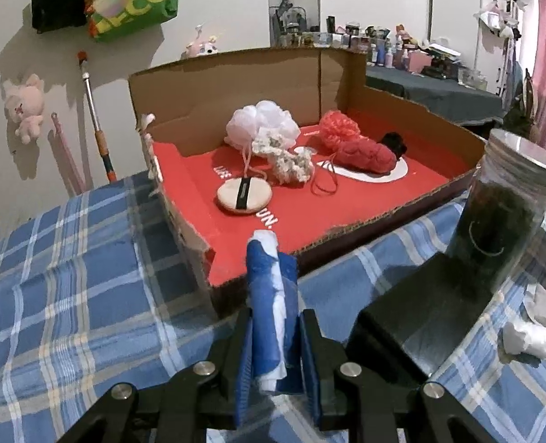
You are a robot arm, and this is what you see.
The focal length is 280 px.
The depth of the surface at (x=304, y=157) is 286 millimeters.
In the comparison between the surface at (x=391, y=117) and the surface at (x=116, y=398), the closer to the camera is the surface at (x=116, y=398).
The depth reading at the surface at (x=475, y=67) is 1253 millimeters.
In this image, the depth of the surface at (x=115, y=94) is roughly 898 millimeters.
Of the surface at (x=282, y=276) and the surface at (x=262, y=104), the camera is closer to the surface at (x=282, y=276).
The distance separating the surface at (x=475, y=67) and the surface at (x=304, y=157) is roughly 1906 millimeters.
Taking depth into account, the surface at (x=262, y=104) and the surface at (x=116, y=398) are 326 millimeters apart.
